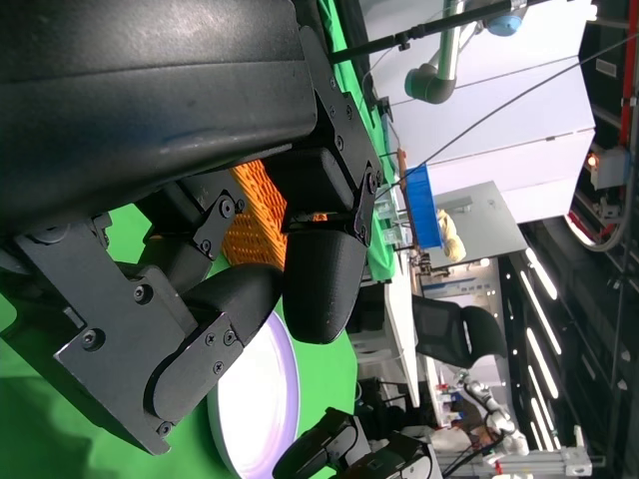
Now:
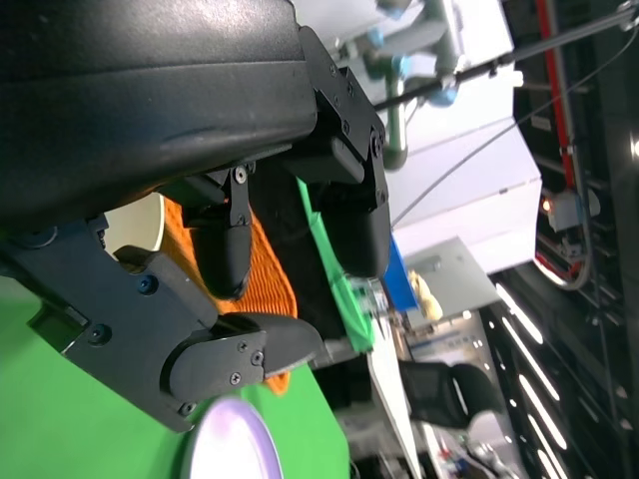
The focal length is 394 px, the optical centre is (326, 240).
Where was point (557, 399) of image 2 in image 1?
[559, 353]
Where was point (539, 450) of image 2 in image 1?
[532, 396]
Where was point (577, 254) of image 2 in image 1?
[613, 216]
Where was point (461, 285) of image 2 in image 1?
[489, 230]
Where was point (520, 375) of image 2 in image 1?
[527, 327]
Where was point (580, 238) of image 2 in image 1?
[621, 199]
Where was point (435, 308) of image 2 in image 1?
[459, 249]
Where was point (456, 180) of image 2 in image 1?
[502, 120]
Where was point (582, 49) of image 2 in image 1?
out of view
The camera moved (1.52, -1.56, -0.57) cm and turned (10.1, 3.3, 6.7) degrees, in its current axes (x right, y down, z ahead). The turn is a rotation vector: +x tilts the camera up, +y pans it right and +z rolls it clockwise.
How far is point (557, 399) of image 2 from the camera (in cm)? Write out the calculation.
In image 1: (559, 353)
Lens distortion: small
With the camera's turn undone = (559, 353) rotated by (-10.1, -3.3, -6.7) degrees = (558, 399)
Shift in x = 558 - 557 = 1 px, too small to triangulate
Depth ≈ 496.4 cm
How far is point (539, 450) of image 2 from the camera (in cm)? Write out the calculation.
In image 1: (532, 396)
Lens distortion: small
With the camera's turn undone = (532, 396) rotated by (-10.1, -3.3, -6.7) degrees = (541, 450)
Shift in x = 541 - 539 = 2 px, too small to triangulate
Depth ≈ 507.4 cm
